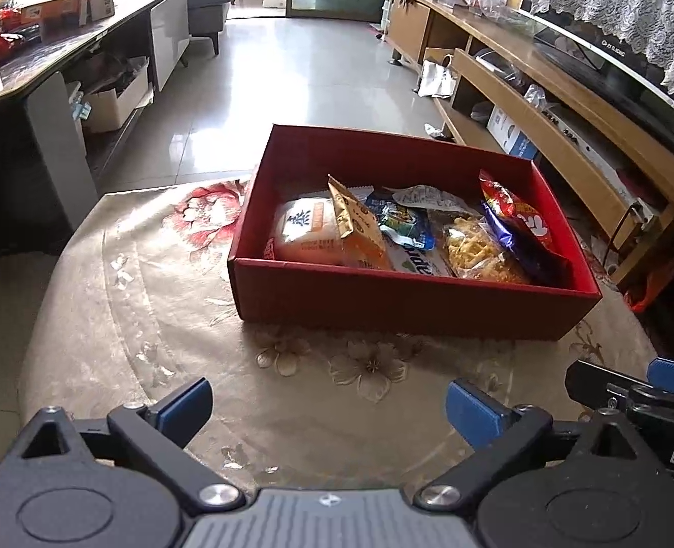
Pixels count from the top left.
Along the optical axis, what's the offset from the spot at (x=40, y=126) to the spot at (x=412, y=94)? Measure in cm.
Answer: 93.6
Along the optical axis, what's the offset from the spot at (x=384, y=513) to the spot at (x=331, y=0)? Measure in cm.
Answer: 204.7
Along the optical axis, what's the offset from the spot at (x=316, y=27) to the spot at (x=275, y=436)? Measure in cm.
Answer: -168.6
